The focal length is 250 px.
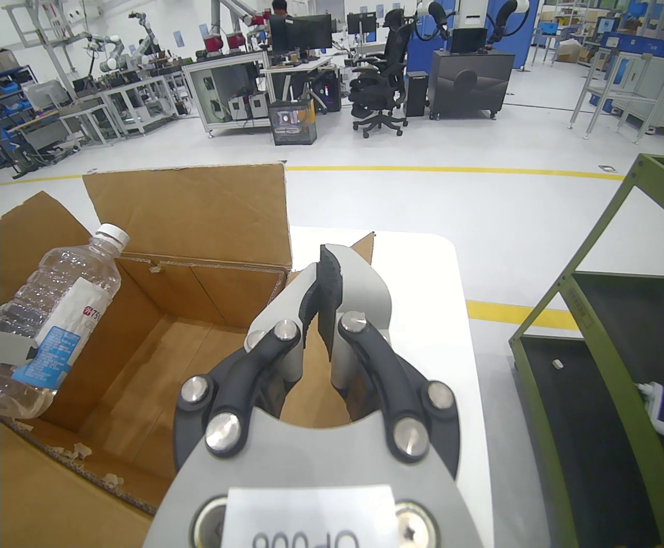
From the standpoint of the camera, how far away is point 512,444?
0.722 m

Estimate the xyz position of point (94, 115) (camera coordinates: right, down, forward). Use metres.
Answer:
(-3.708, -2.453, 3.771)

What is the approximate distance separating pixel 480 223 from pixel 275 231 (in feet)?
5.225

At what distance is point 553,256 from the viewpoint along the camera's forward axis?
1.240 m

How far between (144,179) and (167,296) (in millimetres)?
201

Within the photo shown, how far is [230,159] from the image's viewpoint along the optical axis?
2.711 metres

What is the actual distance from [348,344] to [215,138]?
154.47 inches

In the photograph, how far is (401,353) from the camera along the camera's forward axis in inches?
14.74

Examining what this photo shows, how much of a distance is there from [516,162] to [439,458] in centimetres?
263.2

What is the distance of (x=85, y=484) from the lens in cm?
16.1

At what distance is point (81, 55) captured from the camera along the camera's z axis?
3.738m

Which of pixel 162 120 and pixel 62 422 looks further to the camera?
pixel 162 120

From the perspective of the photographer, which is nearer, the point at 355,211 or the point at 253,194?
the point at 253,194

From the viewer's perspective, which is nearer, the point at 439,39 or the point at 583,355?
the point at 583,355

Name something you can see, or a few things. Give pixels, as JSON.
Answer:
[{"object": "green rack", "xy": [596, 291]}]

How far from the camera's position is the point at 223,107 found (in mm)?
3150

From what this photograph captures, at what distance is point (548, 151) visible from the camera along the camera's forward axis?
203.8 cm

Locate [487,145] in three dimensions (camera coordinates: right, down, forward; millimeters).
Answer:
(1545, -1130, 2220)
